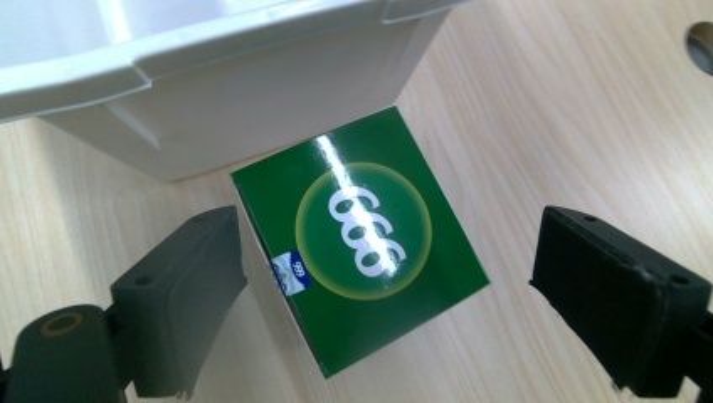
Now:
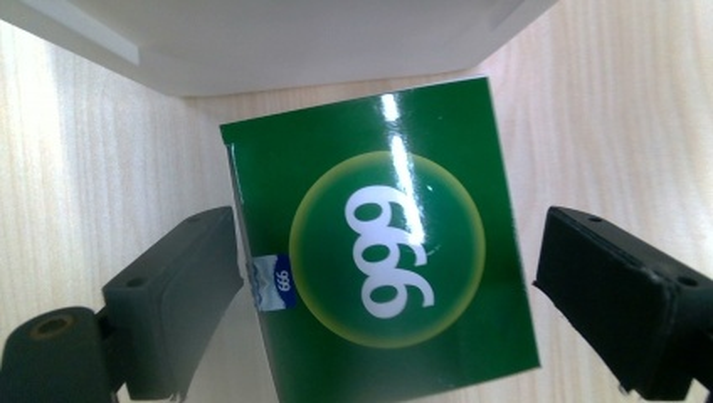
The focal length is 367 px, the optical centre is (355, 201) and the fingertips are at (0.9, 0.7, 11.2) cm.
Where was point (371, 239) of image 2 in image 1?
[352, 223]
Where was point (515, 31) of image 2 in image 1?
[407, 74]
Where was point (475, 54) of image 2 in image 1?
[385, 99]
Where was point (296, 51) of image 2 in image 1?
[265, 119]
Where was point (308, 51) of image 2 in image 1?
[273, 118]
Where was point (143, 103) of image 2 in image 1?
[139, 194]
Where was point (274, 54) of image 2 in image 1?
[250, 124]
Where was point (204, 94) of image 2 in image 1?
[190, 174]
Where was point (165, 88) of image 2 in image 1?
[165, 173]
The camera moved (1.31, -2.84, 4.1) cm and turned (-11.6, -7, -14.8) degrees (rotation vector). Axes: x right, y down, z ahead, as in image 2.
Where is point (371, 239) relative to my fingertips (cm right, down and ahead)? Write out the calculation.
In image 1: (352, 223)
Lens distortion: small
Corrected for the turn = (352, 223) rotated by (11.6, 7, 14.8) degrees = (401, 153)
Shift in y = 153 - 239 = -86 px
Pixels from centre = 153 - 201 = -48 px
Depth = (focal length * move down - pixels from centre * move ahead) / shift = (367 * (-2.84) - (-48) * 4.1) / (-86) = (-1042.28 - (-196.8)) / (-86) = -845.48 / (-86) = 9.8 cm
Right of the camera = (x - centre x) * depth / focal length = (371 - 355) * 9.8 / 367 = 0.4 cm
Down from the camera = (y - centre y) * depth / focal length = (239 - 201) * 9.8 / 367 = 1.0 cm
Offset = (right, down, depth) - fingertips = (0.4, 1.0, 9.8) - (0.9, 0.7, 11.2) = (-0.5, 0.3, -1.4) cm
Between the fingers? yes
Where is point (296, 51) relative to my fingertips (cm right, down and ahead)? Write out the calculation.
In image 1: (265, 119)
Lens distortion: small
Corrected for the turn = (265, 119) rotated by (11.6, 7, 14.8) degrees = (341, 23)
Shift in x = 341 - 296 = 45 px
Pixels from centre = 341 - 355 = -14 px
Depth = (focal length * move right - pixels from centre * move ahead) / shift = (367 * 1.31 - (-14) * 4.1) / 45 = (480.77 - (-57.4)) / 45 = 538.17 / 45 = 12.0 cm
Right of the camera = (x - centre x) * depth / focal length = (296 - 355) * 12.0 / 367 = -1.9 cm
Down from the camera = (y - centre y) * depth / focal length = (51 - 201) * 12.0 / 367 = -4.9 cm
Offset = (right, down, depth) - fingertips = (-1.9, -4.9, 12.0) - (0.9, 0.7, 11.2) = (-2.8, -5.6, 0.8) cm
Between the fingers? no
